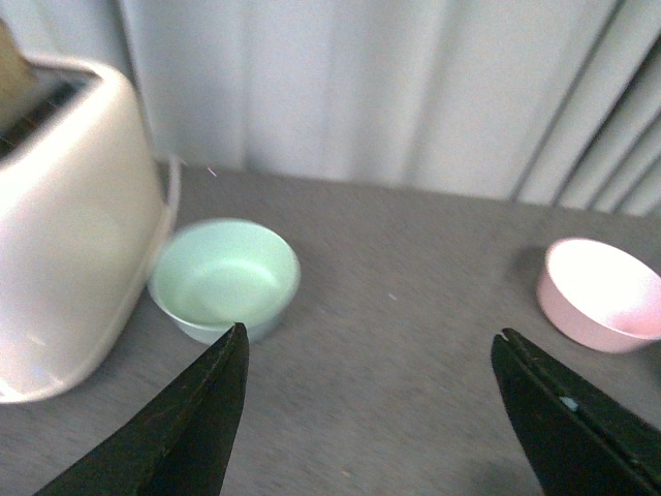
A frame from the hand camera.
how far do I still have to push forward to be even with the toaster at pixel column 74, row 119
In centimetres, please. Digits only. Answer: 19.3
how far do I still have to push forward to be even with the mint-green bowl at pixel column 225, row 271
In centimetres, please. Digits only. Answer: 26.0
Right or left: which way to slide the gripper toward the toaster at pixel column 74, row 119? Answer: left
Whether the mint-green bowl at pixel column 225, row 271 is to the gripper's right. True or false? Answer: false
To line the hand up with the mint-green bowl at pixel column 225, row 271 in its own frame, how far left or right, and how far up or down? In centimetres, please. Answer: 10.9 to the left and 14.5 down
